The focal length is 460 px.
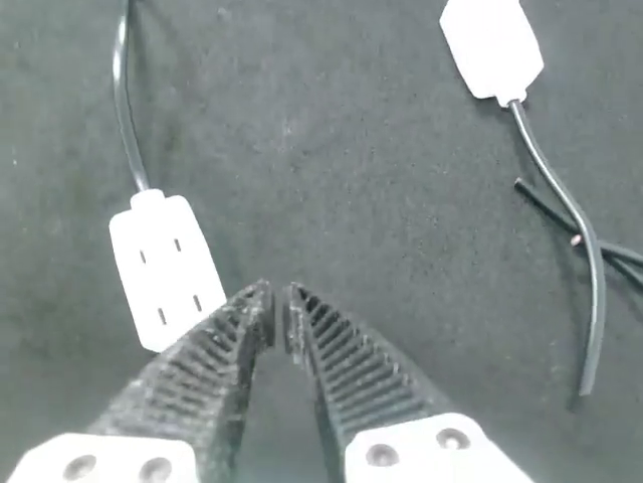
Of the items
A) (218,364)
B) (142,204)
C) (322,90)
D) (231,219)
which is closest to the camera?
(218,364)

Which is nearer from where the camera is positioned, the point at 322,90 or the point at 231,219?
the point at 231,219

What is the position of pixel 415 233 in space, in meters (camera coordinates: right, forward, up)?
(0.042, 0.191, 0.000)

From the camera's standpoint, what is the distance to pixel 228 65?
20.8 centimetres

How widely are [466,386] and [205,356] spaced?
0.114 meters

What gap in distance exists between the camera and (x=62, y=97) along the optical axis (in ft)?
0.640

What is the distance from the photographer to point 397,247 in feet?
0.617

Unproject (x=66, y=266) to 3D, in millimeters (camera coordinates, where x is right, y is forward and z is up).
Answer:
(-94, 173, -12)

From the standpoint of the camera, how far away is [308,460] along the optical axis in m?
0.159

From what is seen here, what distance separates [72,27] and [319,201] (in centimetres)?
13.8

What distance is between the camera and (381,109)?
20.9cm

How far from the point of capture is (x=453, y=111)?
212mm

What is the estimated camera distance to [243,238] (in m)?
0.182

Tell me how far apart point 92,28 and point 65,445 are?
194 mm

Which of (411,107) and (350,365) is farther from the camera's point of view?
(411,107)

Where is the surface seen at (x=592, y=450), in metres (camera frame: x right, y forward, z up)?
(0.103, 0.170, -0.080)

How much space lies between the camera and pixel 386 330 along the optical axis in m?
0.177

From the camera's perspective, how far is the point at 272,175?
19.3cm

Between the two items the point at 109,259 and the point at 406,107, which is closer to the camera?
the point at 109,259

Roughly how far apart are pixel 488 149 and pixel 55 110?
0.189m

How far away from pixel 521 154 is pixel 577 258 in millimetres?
51

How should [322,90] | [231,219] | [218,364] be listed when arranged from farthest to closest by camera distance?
1. [322,90]
2. [231,219]
3. [218,364]
